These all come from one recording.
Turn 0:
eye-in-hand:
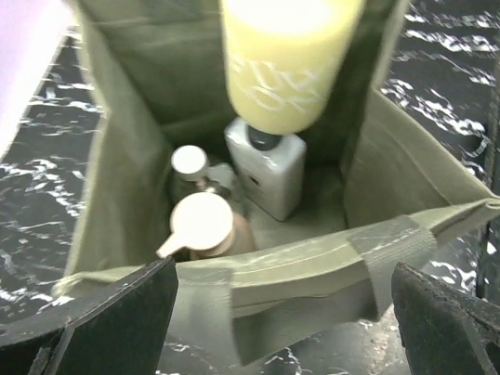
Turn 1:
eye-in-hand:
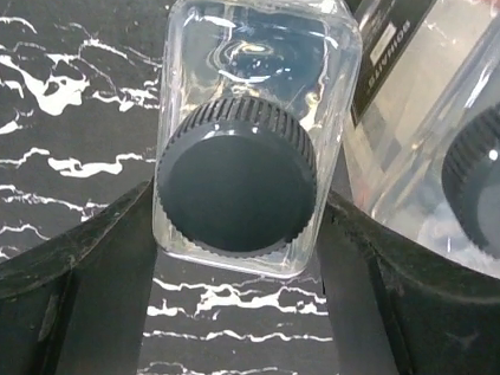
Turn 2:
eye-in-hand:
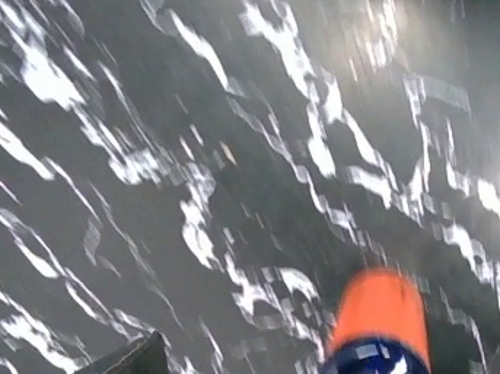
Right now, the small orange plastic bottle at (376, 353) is 124 millimeters from the gripper tips.
